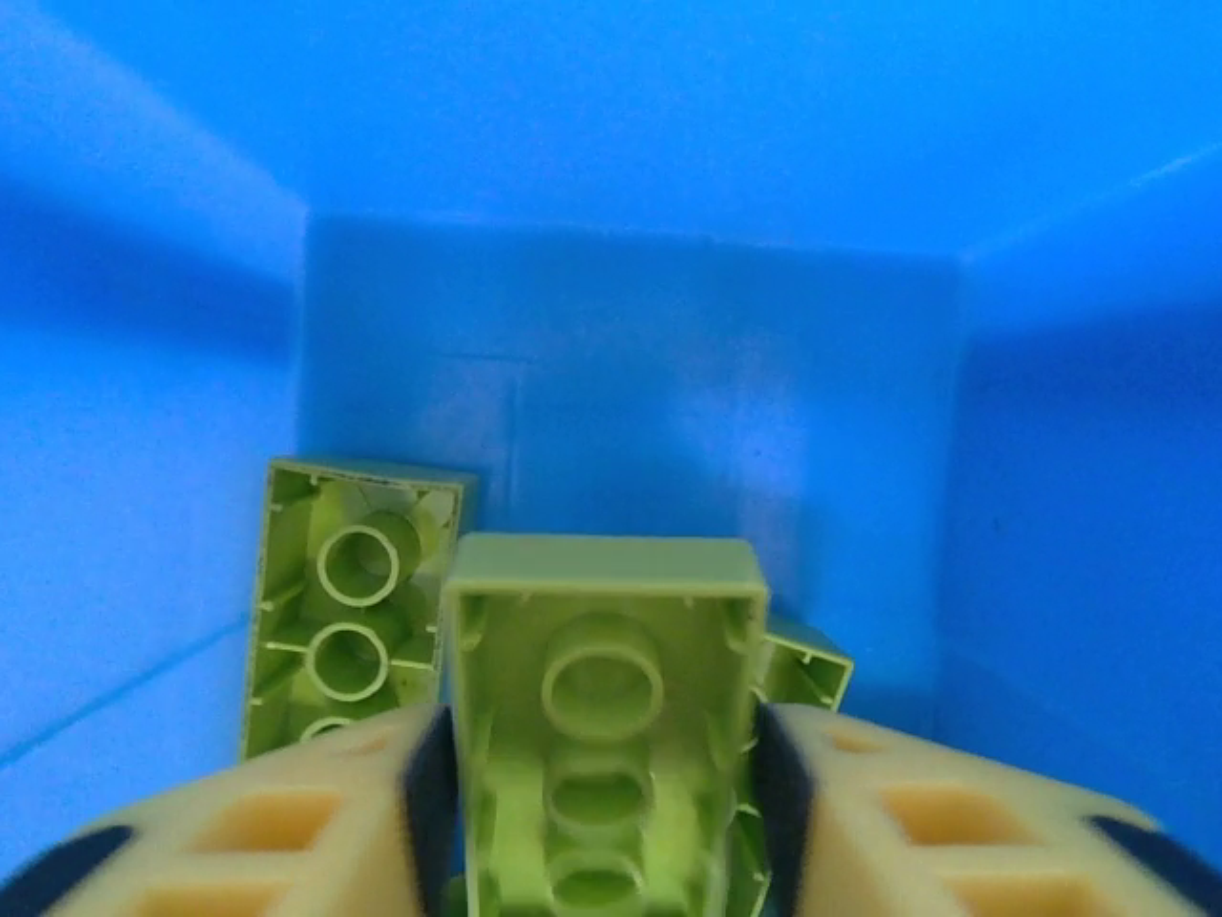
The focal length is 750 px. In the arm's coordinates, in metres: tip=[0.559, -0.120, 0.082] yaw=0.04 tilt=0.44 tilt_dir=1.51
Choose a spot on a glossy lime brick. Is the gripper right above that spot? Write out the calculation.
Glossy lime brick: pixel (604, 650)
Going straight down, the gripper lands at: (606, 744)
Offset right in the image ≈ -0.001 m
Offset up in the image ≈ 0.016 m
Image right, in the arm's axes = (cos(yaw), sin(yaw)) = (cos(0.04), sin(0.04)) = (0.999, 0.040)
Image up, in the arm's axes = (-sin(yaw), cos(yaw)) = (-0.040, 0.999)
Move = offset right × image right + offset up × image up = -0.001 × (0.999, 0.040) + 0.016 × (-0.040, 0.999) = (-0.002, 0.016) m
Target = tip + move = (0.559, -0.120) + (-0.002, 0.016) = (0.557, -0.104) m
Length of the move = √((-0.002)² + 0.016²) = 0.016 m
Lined up (within 0.02 m)? 0.016 < 0.02, so yes
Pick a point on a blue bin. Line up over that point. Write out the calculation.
Blue bin: pixel (846, 285)
Going straight down, the gripper lands at: (606, 744)
Offset right in the image ≈ 0.048 m
Offset up in the image ≈ 0.066 m
Image right, in the arm's axes = (cos(yaw), sin(yaw)) = (cos(0.04), sin(0.04)) = (0.999, 0.040)
Image up, in the arm's axes = (-sin(yaw), cos(yaw)) = (-0.040, 0.999)
Move = offset right × image right + offset up × image up = 0.048 × (0.999, 0.040) + 0.066 × (-0.040, 0.999) = (0.045, 0.068) m
Target = tip + move = (0.559, -0.120) + (0.045, 0.068) = (0.604, -0.052) m
Length of the move = √(0.045² + 0.068²) = 0.082 m
Lined up before moving (within 0.02 m)? 0.082 ≥ 0.02, so no
